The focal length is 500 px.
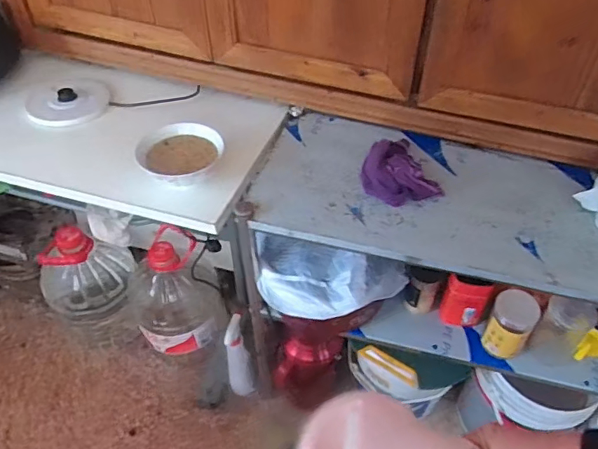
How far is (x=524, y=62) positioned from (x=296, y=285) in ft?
1.91

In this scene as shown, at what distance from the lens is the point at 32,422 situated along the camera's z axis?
4.663ft

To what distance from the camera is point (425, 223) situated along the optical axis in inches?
33.43

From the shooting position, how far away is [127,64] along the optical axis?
1.15 meters

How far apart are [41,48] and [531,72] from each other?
1.08 m

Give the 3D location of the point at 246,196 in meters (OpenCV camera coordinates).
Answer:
(-0.090, -0.050, 0.900)

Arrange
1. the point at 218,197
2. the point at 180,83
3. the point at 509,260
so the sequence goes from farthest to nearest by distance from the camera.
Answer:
the point at 180,83 > the point at 218,197 > the point at 509,260

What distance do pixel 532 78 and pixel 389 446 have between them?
2.351ft

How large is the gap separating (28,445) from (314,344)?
780mm

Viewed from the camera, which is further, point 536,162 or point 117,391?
point 117,391

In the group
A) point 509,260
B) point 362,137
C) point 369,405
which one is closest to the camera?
point 369,405

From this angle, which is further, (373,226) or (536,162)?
(536,162)

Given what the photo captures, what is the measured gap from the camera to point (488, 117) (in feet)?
3.08

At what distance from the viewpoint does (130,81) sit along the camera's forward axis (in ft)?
3.74

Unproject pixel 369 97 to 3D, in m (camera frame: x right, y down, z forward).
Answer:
(0.143, -0.258, 0.991)

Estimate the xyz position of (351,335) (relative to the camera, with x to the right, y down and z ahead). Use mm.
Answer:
(114, 235, 1057)

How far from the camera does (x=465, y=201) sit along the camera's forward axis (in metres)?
0.88

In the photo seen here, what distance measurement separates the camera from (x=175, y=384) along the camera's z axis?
149.1 centimetres

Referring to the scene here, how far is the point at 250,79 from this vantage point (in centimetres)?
105.7

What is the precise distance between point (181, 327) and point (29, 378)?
44.2cm

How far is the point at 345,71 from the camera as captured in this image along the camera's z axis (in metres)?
0.94

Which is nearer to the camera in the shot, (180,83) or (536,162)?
(536,162)

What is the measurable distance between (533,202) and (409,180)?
245 millimetres
